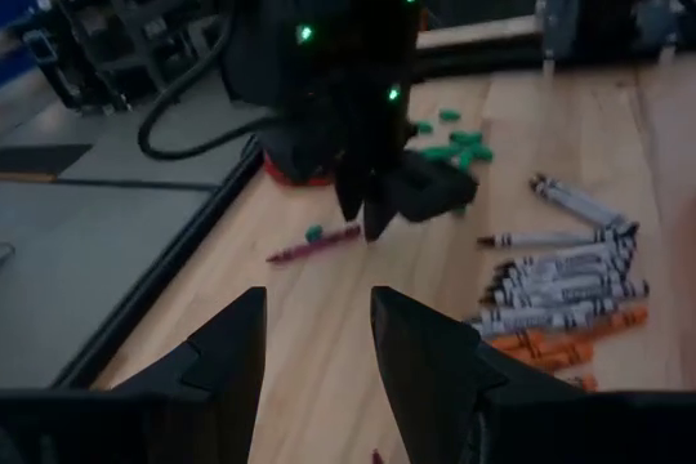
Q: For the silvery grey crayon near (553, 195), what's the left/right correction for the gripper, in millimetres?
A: 207 mm right.
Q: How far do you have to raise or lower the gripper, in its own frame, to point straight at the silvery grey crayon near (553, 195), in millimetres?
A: 30 mm down.
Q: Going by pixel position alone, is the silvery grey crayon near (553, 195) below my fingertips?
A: No.
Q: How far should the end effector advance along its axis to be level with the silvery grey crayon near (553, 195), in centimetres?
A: 23.7 cm.
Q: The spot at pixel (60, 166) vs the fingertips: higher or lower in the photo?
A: Higher.
